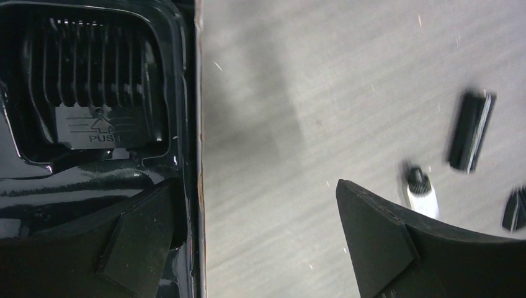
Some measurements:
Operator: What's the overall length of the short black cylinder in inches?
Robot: 3 inches
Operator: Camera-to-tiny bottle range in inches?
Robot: 9 inches
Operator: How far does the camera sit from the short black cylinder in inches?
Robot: 8 inches
